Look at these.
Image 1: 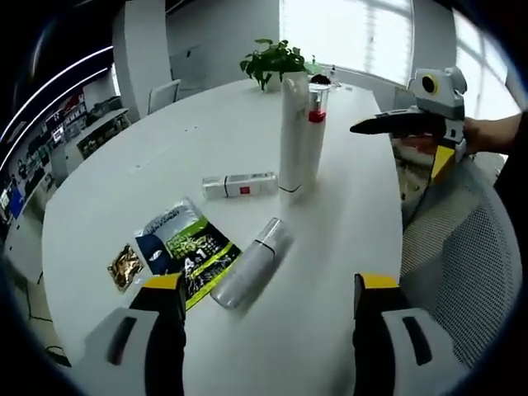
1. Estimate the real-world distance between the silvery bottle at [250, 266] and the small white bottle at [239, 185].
0.135 m.
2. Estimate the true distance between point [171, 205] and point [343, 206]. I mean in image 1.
0.292 m.
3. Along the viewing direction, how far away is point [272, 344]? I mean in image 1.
0.135 m.
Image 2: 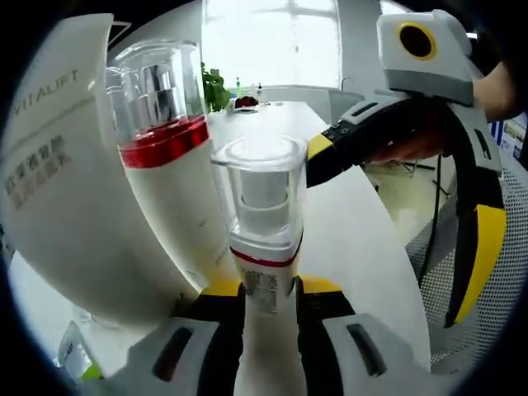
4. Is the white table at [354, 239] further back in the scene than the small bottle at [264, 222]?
Yep.
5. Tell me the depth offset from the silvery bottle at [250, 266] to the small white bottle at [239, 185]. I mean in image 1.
0.095 m.
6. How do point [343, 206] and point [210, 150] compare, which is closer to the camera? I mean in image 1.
Point [343, 206].
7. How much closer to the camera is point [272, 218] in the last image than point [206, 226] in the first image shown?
0.187 m.
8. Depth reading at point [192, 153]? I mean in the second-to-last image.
0.397 m.
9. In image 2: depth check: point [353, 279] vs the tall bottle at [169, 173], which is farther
Point [353, 279].
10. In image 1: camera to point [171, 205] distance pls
0.276 m.
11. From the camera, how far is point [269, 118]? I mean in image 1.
0.533 m.
